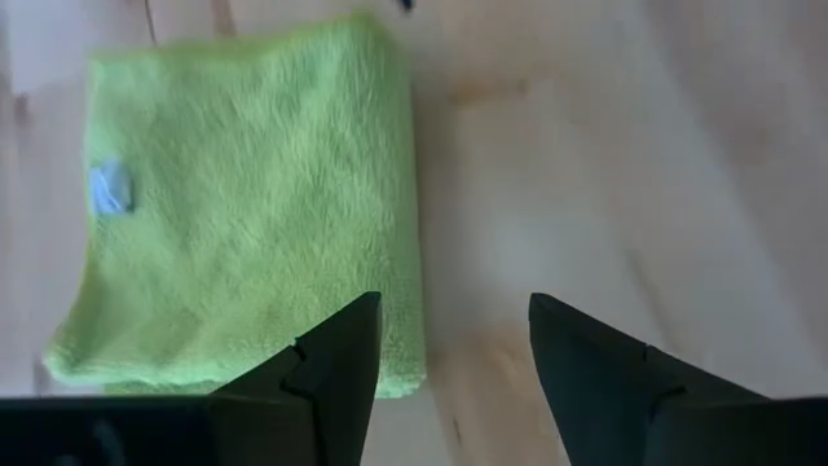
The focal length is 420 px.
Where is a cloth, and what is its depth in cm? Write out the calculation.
Pixel: (110, 185)
Edges: (107, 162), (111, 214)
Apparent span = sqrt((111 - 107)**2 + (214 - 162)**2) = 52 px
Real span ~ 2.3 cm
Distance from the camera = focal length * real span / apparent span = 420 * 2.3 / 52 = 18.6 cm
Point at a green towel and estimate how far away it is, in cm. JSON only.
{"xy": [254, 127], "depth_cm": 18.6}
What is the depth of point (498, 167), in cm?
17.5
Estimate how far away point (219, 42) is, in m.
0.208
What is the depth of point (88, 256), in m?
0.187
